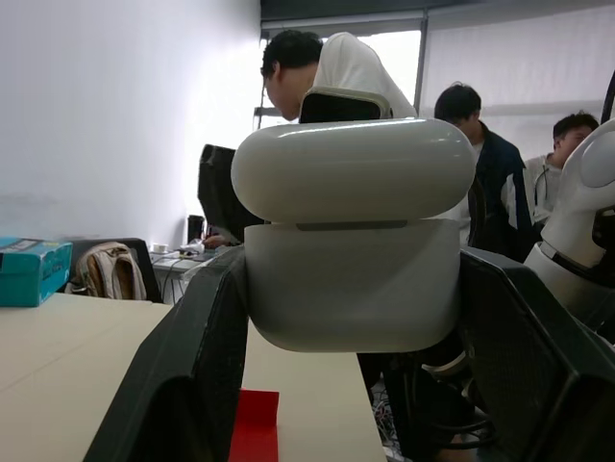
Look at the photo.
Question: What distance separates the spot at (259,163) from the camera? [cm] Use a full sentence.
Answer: From the look of it, the spot at (259,163) is 7.9 centimetres from the camera.

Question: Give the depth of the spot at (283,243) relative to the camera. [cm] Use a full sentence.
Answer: Along the camera's viewing axis, the spot at (283,243) is 8.8 centimetres out.

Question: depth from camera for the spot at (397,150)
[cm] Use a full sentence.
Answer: The camera is separated from the spot at (397,150) by 7.6 centimetres.

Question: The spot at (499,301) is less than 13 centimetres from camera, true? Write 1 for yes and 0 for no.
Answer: 1

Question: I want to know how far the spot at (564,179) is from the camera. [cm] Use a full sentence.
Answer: The picture puts the spot at (564,179) at a depth of 25.8 centimetres.

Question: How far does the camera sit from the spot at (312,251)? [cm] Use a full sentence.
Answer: In camera coordinates, the spot at (312,251) has a depth of 8.7 centimetres.

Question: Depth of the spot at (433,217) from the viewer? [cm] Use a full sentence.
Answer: The spot at (433,217) has a depth from the camera of 8.3 centimetres.

